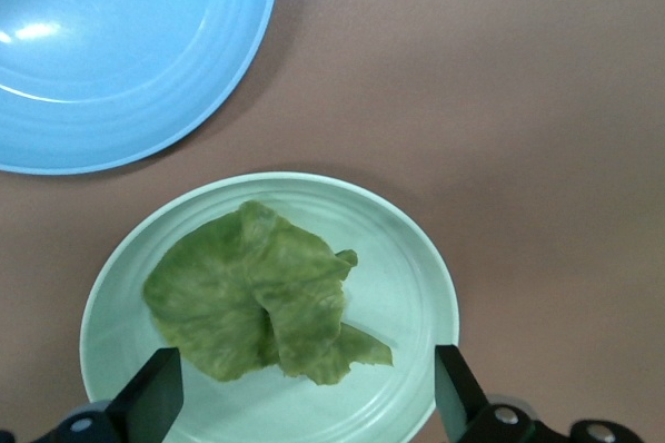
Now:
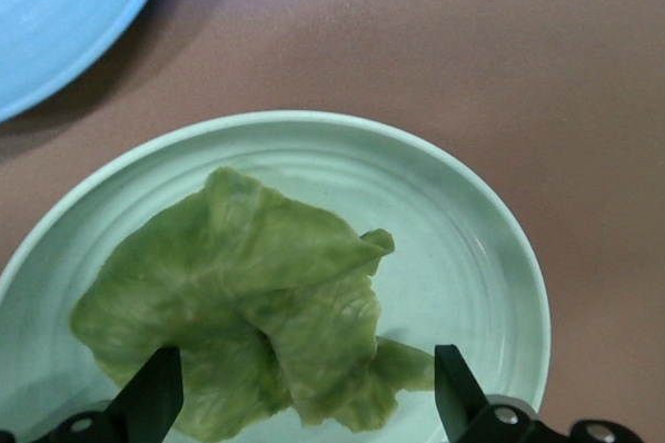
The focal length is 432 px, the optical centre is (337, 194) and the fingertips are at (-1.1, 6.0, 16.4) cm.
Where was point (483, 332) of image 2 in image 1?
[416, 329]
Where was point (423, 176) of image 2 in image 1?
[383, 219]
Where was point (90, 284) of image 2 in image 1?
[157, 263]
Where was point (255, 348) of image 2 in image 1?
[259, 320]
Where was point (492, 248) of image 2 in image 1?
[426, 272]
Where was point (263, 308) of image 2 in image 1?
[268, 293]
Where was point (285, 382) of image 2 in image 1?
[275, 345]
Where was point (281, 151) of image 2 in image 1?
[291, 192]
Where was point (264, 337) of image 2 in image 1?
[266, 313]
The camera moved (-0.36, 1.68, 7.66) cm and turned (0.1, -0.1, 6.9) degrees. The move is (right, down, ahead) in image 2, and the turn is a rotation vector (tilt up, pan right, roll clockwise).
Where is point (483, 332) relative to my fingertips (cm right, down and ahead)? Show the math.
Same point in image 1: (416, 329)
Lens distortion: small
With the camera's turn undone = (416, 329) rotated by (-0.1, 0.1, -6.9) degrees = (433, 319)
Shift in x = 433 - 483 = -50 px
Pixels from centre = 433 - 337 = 96 px
Depth = (focal length * move right - pixels from centre * move ahead) / shift = (432 * (-0.36) - 96 * 7.66) / (-50) = (-155.52 - 735.36) / (-50) = -890.88 / (-50) = 17.8 cm
Right of the camera = (x - centre x) * depth / focal length = (483 - 337) * 17.8 / 432 = 6.0 cm
Down from the camera = (y - centre y) * depth / focal length = (332 - 194) * 17.8 / 432 = 5.7 cm
From the fingertips = (right, down, depth) - fingertips = (6.0, 5.7, 17.8) - (-1.1, 6.0, 16.4) = (7.1, -0.3, 1.4) cm
Is that point where the fingertips would close? no
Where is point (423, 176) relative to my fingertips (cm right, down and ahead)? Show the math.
Same point in image 1: (383, 219)
Lens distortion: small
With the camera's turn undone = (383, 219) rotated by (-0.1, 0.1, -6.9) degrees = (386, 214)
Shift in y = 214 - 176 = 38 px
Pixels from centre = 214 - 194 = 20 px
Depth = (focal length * move down - pixels from centre * move ahead) / shift = (432 * 1.68 - 20 * 7.66) / 38 = (725.76 - 153.2) / 38 = 572.56 / 38 = 15.1 cm
Right of the camera = (x - centre x) * depth / focal length = (423 - 337) * 15.1 / 432 = 3.0 cm
Down from the camera = (y - centre y) * depth / focal length = (176 - 194) * 15.1 / 432 = -0.6 cm
From the fingertips = (right, down, depth) - fingertips = (3.0, -0.6, 15.1) - (-1.1, 6.0, 16.4) = (4.1, -6.6, -1.3) cm
Is that point where the fingertips would close? no
